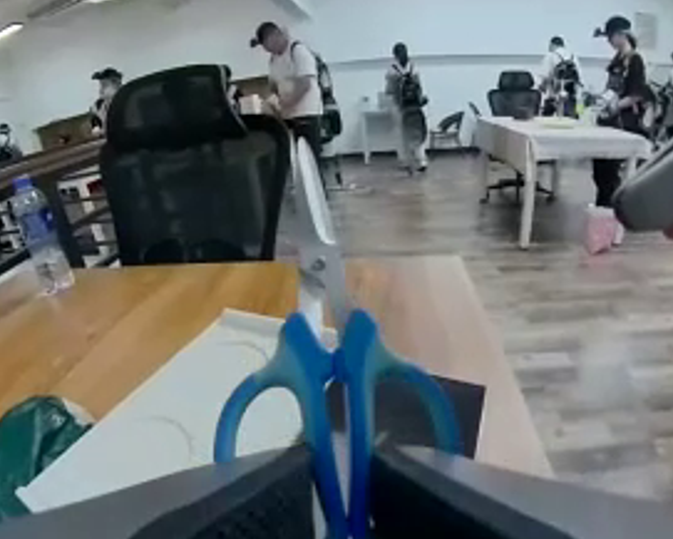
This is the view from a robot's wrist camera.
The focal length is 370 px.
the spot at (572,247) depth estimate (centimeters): 228
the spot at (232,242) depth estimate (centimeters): 88
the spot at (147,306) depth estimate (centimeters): 57
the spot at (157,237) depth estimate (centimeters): 90
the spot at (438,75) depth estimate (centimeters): 484
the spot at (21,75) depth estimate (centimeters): 457
